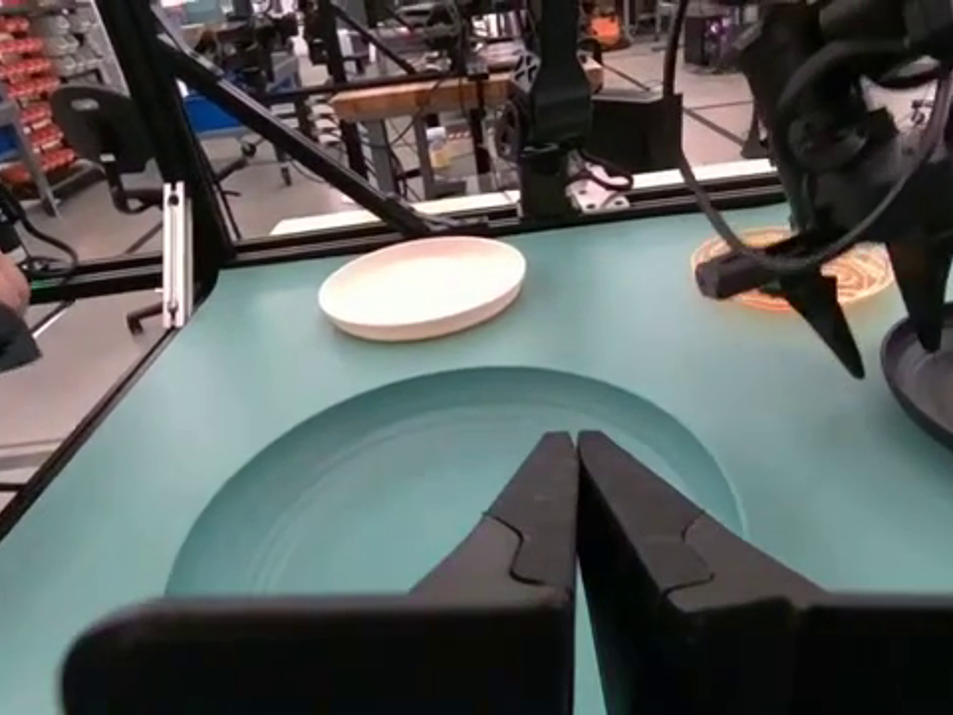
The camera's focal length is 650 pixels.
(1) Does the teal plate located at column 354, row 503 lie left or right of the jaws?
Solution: Left
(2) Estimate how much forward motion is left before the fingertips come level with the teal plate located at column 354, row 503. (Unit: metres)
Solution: 0.190 metres
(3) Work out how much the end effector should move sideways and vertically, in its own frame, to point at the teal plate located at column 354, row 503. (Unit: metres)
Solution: Left by 0.097 metres; down by 0.135 metres
